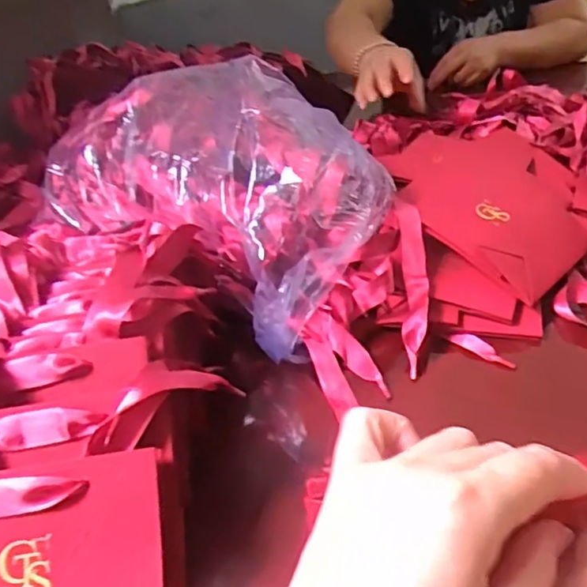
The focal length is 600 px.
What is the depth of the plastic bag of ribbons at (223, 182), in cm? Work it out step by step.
Opposite edges: (95, 106), (344, 272)
Physical size ≈ 28.3 cm
Size in pixels = √((344 - 95)² + (272 - 106)²) = 299 px
Distance = focal length × physical size / size in pixels = 600 × 28.3 / 299 = 56.8 cm
